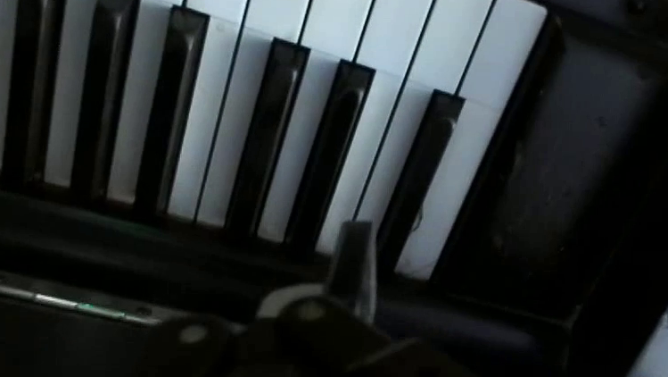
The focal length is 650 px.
what depth is the spot at pixel (447, 124) at
In millimeters, please. A rough figure will do. Answer in JSON.
=> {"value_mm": 284}
The spot at pixel (337, 55) closer than 400 mm to the lens? Answer in JSON.
=> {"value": true}
the camera and the spot at pixel (210, 80) less than 100 mm apart? Answer in JSON.
=> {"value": false}
Need depth of the spot at pixel (363, 247) from the camera. In millimeters, please. A rough figure will do. Answer in JSON.
=> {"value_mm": 143}
Which sits in front relative to the camera, the spot at pixel (307, 335) or the spot at pixel (325, 56)? Answer in JSON.
=> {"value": "spot at pixel (307, 335)"}
What's the distance to the spot at pixel (130, 255) from the camera position? In millimeters, please. A rough figure will do. Answer in JSON.
=> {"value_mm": 298}
How far off is the spot at pixel (447, 124) from the spot at pixel (363, 247)? In millimeters, please. A rough figure will do. Answer in JSON.
=> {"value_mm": 153}
